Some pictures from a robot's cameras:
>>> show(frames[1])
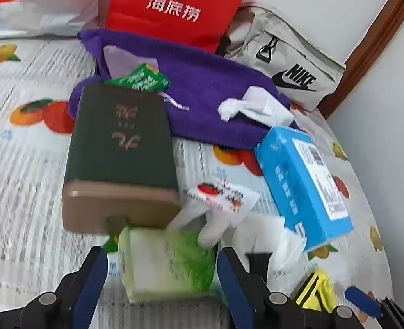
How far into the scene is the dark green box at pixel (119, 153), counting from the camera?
Relative to the camera, the dark green box at pixel (119, 153) sits at a depth of 15.5 cm.

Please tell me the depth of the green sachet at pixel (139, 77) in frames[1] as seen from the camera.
The distance from the camera to the green sachet at pixel (139, 77) in frames[1] comes out to 30.0 cm.

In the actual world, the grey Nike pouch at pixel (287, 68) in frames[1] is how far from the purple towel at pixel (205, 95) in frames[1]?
Taking depth into account, the grey Nike pouch at pixel (287, 68) in frames[1] and the purple towel at pixel (205, 95) in frames[1] are 24.5 cm apart.

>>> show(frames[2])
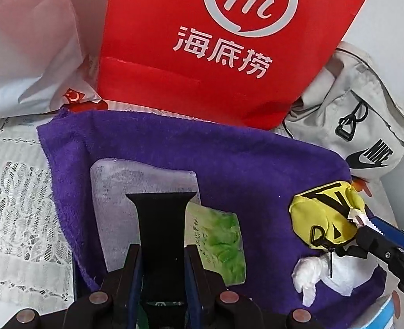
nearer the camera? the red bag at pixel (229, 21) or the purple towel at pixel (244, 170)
For the red bag at pixel (229, 21) versus the purple towel at pixel (244, 170), closer to the camera is the red bag.

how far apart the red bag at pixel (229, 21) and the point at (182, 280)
The direct distance between the red bag at pixel (229, 21) and the point at (182, 280) works out to 20.3 cm.

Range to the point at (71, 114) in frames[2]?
The depth of the point at (71, 114) in frames[2] is 16.0 cm.

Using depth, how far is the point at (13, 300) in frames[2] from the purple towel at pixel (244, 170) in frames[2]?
The vector from the point at (13, 300) in frames[2] to the purple towel at pixel (244, 170) in frames[2] has a length of 23.7 cm.

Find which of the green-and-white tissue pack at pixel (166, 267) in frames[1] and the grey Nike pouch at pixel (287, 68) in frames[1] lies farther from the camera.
Of the green-and-white tissue pack at pixel (166, 267) in frames[1] and the grey Nike pouch at pixel (287, 68) in frames[1], the one with the larger depth is the grey Nike pouch.

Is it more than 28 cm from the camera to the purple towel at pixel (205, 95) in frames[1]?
yes

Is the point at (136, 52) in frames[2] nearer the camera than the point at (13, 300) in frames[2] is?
no

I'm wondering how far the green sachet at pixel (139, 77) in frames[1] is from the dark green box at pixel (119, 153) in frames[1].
As the crow flies, the dark green box at pixel (119, 153) in frames[1] to the green sachet at pixel (139, 77) in frames[1] is 18.4 cm.

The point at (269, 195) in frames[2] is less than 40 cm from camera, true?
yes

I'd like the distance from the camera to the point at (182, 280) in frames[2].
Looking through the camera, the point at (182, 280) in frames[2] is about 11.3 cm away.

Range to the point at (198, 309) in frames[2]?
The image puts the point at (198, 309) in frames[2] at a depth of 6.9 cm.

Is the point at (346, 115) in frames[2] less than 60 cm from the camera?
yes

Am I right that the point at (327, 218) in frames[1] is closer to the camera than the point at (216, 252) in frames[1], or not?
no

